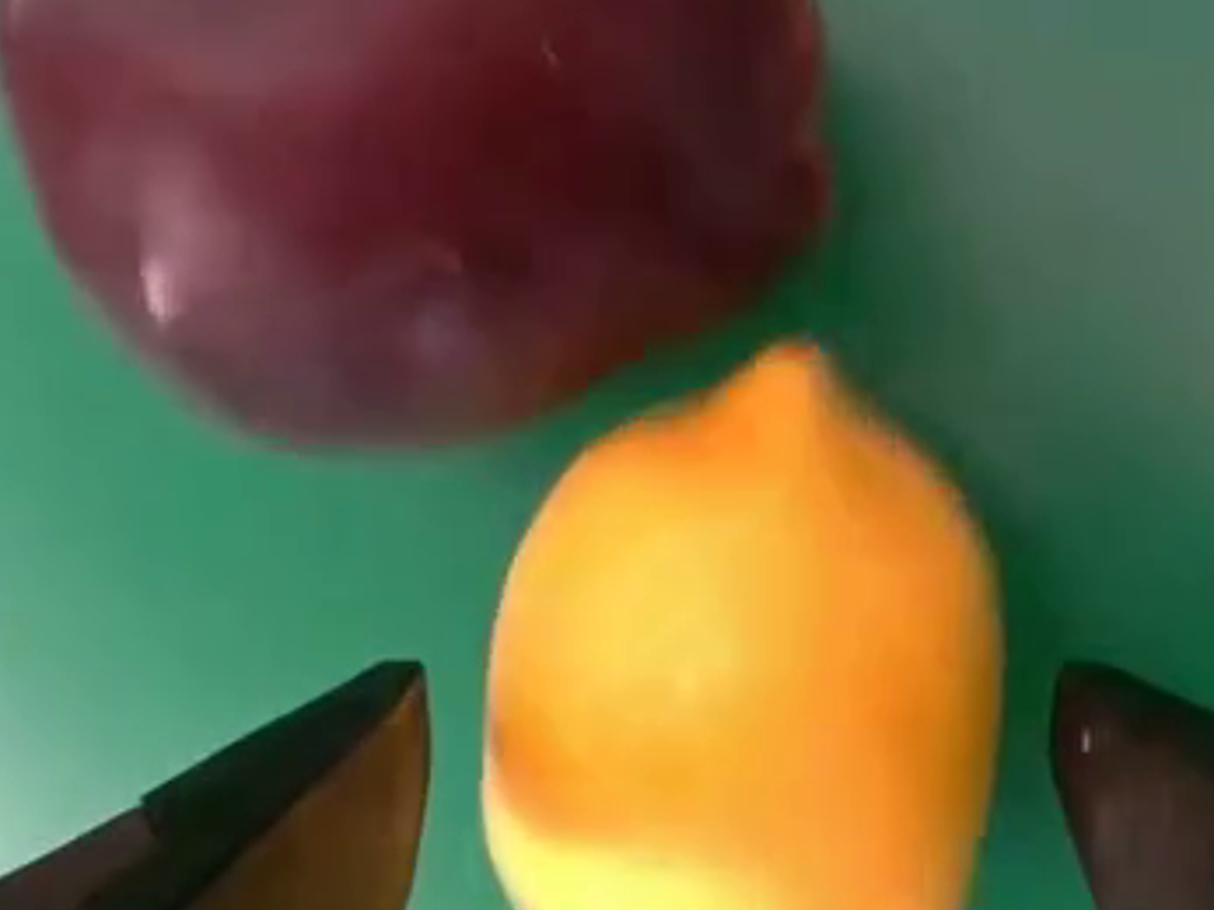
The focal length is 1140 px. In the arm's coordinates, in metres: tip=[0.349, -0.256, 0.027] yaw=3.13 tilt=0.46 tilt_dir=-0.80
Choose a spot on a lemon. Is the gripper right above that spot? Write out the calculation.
Lemon: pixel (743, 708)
Where the gripper would land: (756, 723)
Gap right in the picture: about 0.005 m
Gap up in the picture: about 0.006 m
Picture right, in the arm's axes = (cos(yaw), sin(yaw)) = (cos(3.13), sin(3.13)) = (-1.000, 0.012)
Picture up, in the arm's axes = (-sin(yaw), cos(yaw)) = (-0.012, -1.000)
Move = gap right * picture right + gap up * picture up = 0.005 * (-1.000, 0.012) + 0.006 * (-0.012, -1.000) = (-0.005, -0.006) m
Goal = tip + move = (0.349, -0.256) + (-0.005, -0.006) = (0.344, -0.262) m
Length of the move = sqrt((-0.005)^2 + (-0.006)^2) = 0.008 m
Lined up (within 0.02 m)? 0.008 < 0.02, so yes
